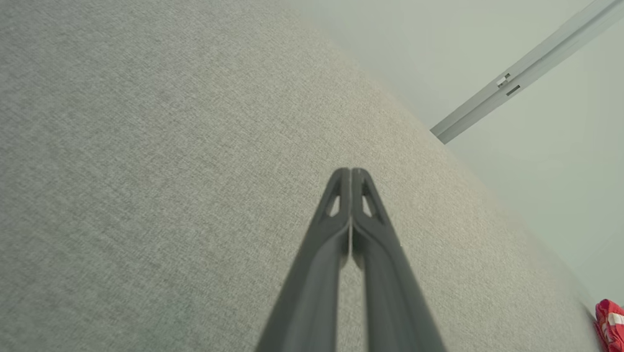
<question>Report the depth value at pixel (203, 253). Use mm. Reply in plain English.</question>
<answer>The range from the camera to pixel (203, 253) is 170 millimeters.</answer>
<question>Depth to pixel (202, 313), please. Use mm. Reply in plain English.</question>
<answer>Measured from the camera, pixel (202, 313) is 158 millimeters away.</answer>
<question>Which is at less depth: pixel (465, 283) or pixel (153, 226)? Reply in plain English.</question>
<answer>Depth-wise, of pixel (465, 283) and pixel (153, 226), the nearer is pixel (153, 226).</answer>
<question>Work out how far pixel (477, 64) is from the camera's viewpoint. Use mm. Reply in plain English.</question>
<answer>Pixel (477, 64) has a depth from the camera of 678 millimeters.</answer>
